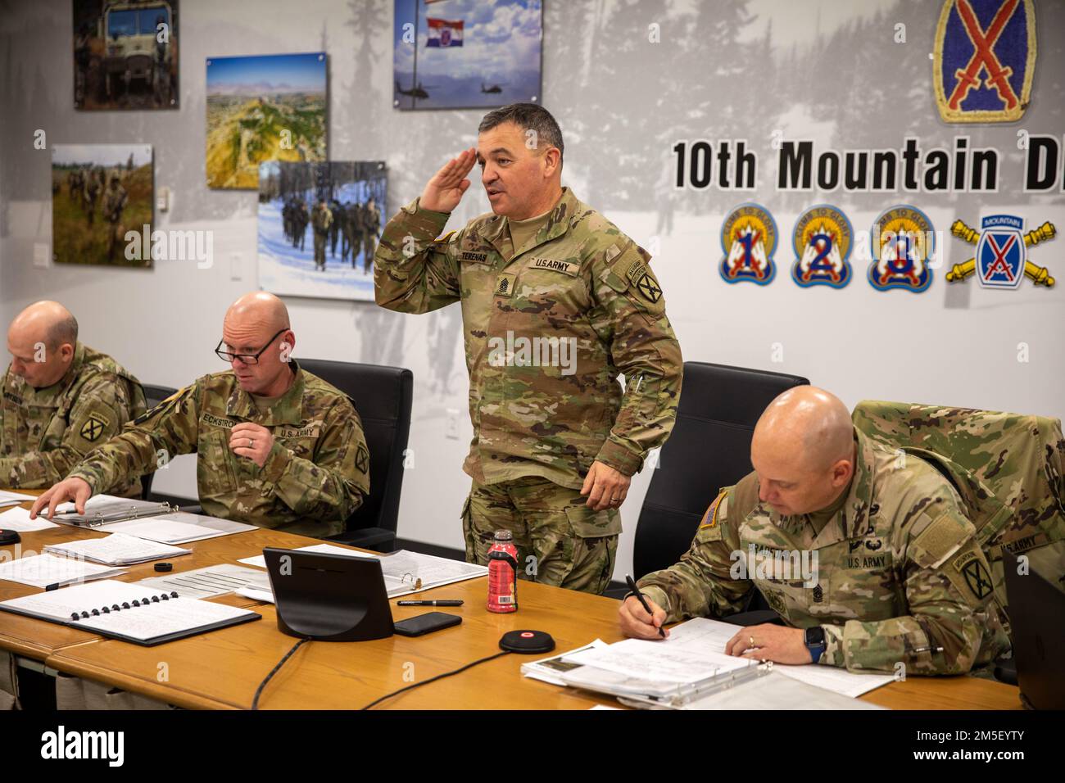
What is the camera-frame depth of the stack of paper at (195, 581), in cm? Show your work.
Opposite edges: (136, 583), (266, 572)
Actual size parallel to the image plane ≈ 27.8 cm
Apparent size = √((266 - 136)² + (583 - 572)²) = 130 px
Focal length ≈ 1140 px
Depth = focal length × actual size / apparent size = 1140 × 27.8 / 130 = 243.8 cm
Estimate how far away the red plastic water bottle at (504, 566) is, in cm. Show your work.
Opposite edges: (503, 529), (502, 613)
Actual size parallel to the image plane ≈ 16.6 cm
Apparent size = √((503 - 502)² + (613 - 529)²) = 84 px
Depth = focal length × actual size / apparent size = 1140 × 16.6 / 84 = 225.3 cm
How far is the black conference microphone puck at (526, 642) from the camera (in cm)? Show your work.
Opposite edges: (498, 642), (555, 642)
Actual size parallel to the image plane ≈ 10.0 cm
Apparent size = 555 - 498 = 57 px
Depth = focal length × actual size / apparent size = 1140 × 10.0 / 57 = 200.0 cm
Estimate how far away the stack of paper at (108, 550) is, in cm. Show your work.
Opposite edges: (44, 550), (189, 550)
Actual size parallel to the image plane ≈ 33.8 cm
Apparent size = 189 - 44 = 145 px
Depth = focal length × actual size / apparent size = 1140 × 33.8 / 145 = 265.7 cm
